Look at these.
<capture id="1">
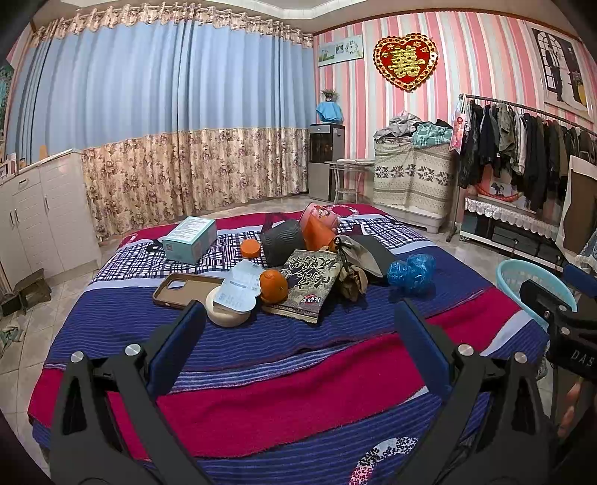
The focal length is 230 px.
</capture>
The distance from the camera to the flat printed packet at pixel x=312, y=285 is 0.296 metres.
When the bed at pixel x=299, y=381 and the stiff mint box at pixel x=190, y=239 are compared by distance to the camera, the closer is the bed.
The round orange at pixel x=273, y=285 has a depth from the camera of 0.293 metres.
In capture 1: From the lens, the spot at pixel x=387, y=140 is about 1.979 metres away.
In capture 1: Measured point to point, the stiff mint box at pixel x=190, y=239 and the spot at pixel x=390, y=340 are 0.361 metres apart.
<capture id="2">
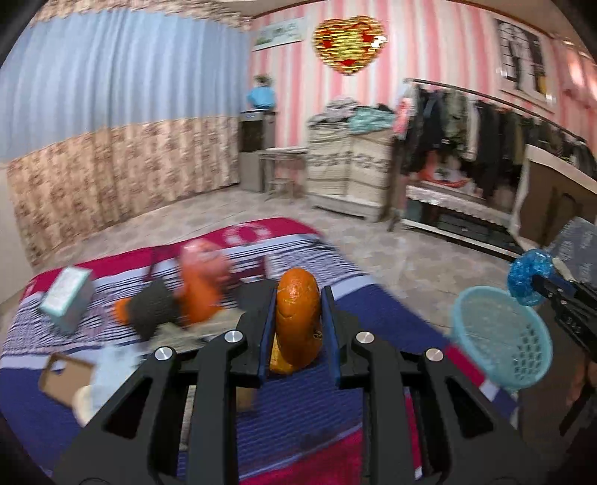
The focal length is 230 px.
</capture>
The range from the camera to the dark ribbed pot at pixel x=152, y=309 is 0.230 metres.
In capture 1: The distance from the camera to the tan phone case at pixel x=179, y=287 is 0.329 metres.
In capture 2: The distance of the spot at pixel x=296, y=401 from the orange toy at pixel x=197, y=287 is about 0.184 metres.
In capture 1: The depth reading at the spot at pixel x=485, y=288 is 0.293 metres.
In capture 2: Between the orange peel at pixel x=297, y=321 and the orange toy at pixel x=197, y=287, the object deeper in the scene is the orange toy.
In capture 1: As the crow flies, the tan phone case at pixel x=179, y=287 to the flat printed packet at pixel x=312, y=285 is 0.212 metres.
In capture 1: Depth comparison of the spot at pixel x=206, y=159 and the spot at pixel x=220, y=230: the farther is the spot at pixel x=206, y=159.
